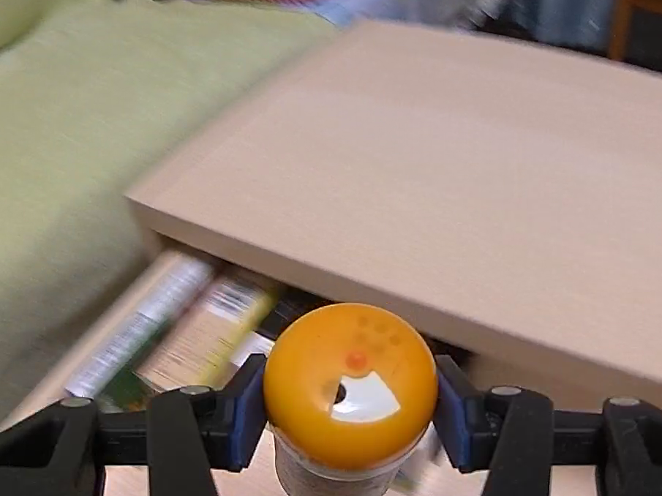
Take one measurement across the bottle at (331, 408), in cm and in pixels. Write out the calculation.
True span ≈ 3.7 cm
Endpoints: (266, 408), (434, 408)
Span in the image = 434 − 266 = 168 px
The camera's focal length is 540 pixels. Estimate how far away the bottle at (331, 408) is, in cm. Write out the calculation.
Depth = focal length × true span ÷ span in the image = 540 × 3.7 ÷ 168 = 11.9 cm
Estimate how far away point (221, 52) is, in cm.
68.3
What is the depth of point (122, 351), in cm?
30.1
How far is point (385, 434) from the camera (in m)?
0.11
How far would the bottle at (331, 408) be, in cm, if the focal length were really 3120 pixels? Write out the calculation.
Depth = focal length × true span ÷ span in the image = 3120 × 3.7 ÷ 168 = 68.7 cm
